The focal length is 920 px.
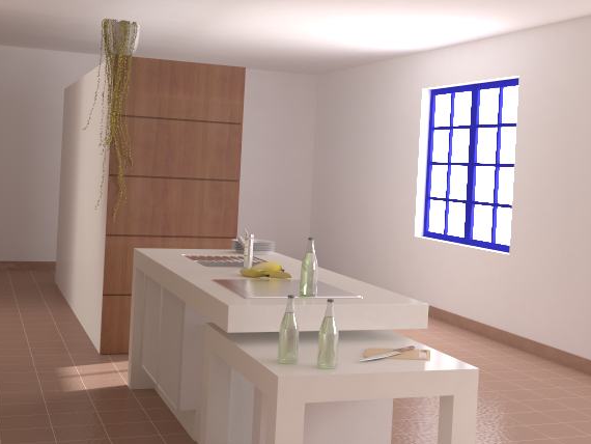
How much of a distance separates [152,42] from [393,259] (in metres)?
3.27

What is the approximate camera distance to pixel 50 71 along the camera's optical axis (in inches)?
417

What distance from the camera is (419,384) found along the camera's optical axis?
3.14 metres

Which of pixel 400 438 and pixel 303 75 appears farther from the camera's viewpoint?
pixel 303 75

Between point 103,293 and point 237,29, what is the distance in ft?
9.56

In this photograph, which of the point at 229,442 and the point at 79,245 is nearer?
the point at 229,442

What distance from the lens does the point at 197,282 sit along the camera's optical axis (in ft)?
13.2

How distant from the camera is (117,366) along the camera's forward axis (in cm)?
594

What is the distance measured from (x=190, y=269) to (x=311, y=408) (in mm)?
1221

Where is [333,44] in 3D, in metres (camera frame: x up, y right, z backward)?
(1.68, 0.36, -8.61)

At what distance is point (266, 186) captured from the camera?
1150 centimetres

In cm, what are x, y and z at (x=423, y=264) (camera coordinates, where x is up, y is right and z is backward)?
(-40, 122, -869)

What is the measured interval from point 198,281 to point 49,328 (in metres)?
3.48

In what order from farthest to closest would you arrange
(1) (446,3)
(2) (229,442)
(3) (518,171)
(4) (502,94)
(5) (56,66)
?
(5) (56,66), (4) (502,94), (3) (518,171), (1) (446,3), (2) (229,442)

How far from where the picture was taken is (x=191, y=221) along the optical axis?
6.41 meters

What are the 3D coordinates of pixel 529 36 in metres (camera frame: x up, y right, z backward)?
(1.45, 1.83, -7.05)

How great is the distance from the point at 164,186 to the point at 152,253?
1.25 m

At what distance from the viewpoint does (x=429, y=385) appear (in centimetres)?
315

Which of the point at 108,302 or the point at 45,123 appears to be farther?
the point at 45,123

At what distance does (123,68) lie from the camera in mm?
6192

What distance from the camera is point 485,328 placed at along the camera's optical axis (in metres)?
7.56

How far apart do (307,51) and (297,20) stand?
1.93 metres

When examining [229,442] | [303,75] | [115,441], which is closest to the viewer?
[229,442]
